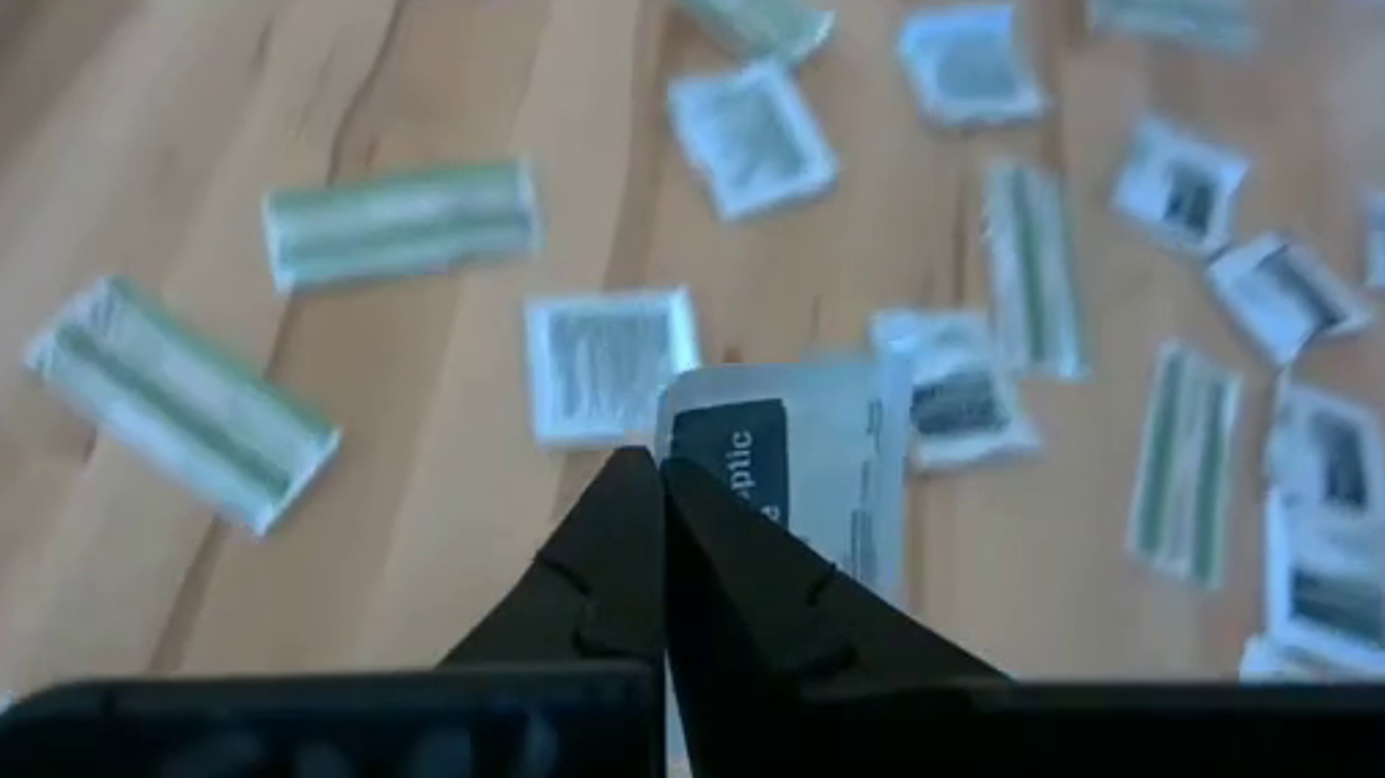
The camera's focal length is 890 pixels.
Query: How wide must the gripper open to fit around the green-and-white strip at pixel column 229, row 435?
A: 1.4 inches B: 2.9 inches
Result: A
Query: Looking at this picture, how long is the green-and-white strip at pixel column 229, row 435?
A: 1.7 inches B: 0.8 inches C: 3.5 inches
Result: C
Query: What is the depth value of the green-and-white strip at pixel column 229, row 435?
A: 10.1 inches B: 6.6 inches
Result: A
